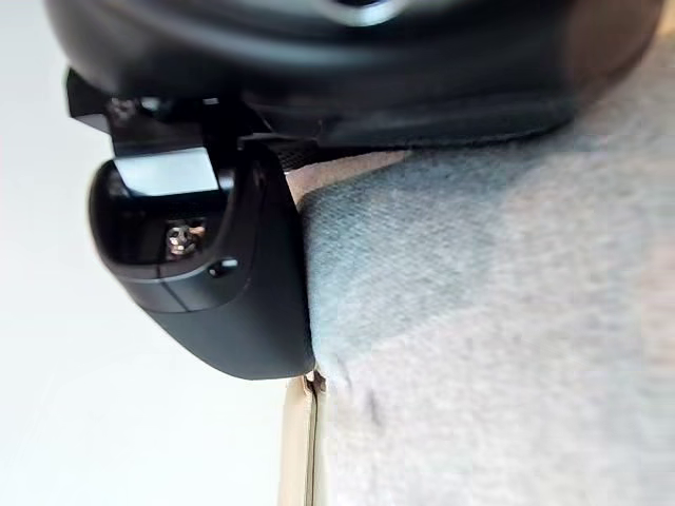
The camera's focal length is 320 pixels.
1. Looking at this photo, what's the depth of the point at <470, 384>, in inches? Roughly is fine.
2 inches
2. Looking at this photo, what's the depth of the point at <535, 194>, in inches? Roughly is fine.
2 inches
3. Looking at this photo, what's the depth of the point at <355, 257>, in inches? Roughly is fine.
2 inches
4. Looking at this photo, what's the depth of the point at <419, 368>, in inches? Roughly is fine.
2 inches
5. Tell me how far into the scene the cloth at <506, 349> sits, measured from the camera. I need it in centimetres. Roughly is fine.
4 centimetres
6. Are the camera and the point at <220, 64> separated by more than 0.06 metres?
no
